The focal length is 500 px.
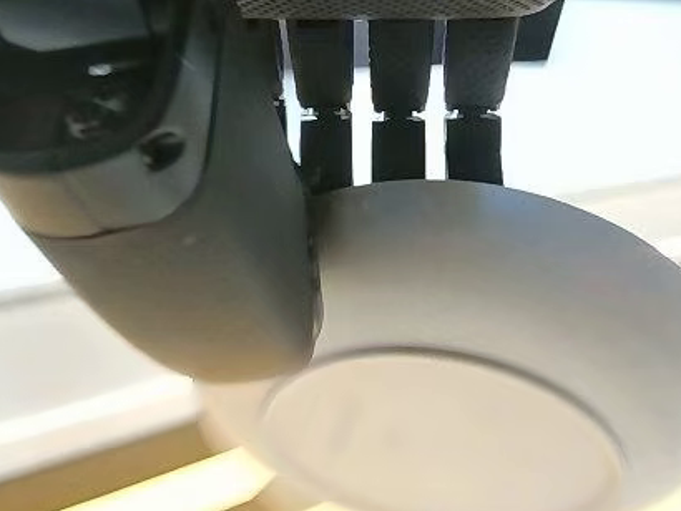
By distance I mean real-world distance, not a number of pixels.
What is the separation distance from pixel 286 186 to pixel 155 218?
0.093 feet

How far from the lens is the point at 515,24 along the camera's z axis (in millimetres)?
120

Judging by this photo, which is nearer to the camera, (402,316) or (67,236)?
(67,236)

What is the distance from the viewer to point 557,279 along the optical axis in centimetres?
12.5

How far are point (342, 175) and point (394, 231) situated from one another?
0.02 m

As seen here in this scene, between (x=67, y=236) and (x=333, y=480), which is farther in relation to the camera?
(x=333, y=480)

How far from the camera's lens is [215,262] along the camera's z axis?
0.07m

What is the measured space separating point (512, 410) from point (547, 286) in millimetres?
37

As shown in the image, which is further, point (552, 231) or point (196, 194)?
point (552, 231)

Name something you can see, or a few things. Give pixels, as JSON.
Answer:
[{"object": "plate", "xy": [490, 360]}]

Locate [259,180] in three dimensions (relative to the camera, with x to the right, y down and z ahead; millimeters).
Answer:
(-13, -12, 78)

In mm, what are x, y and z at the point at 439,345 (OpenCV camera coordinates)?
(25, 23, 128)

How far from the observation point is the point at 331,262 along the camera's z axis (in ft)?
0.39

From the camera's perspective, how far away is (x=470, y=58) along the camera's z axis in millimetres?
124

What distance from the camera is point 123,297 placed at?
7.6 centimetres

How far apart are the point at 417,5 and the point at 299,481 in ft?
0.51

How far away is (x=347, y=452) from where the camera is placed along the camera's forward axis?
0.542ft

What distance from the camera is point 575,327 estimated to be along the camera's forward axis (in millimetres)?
126
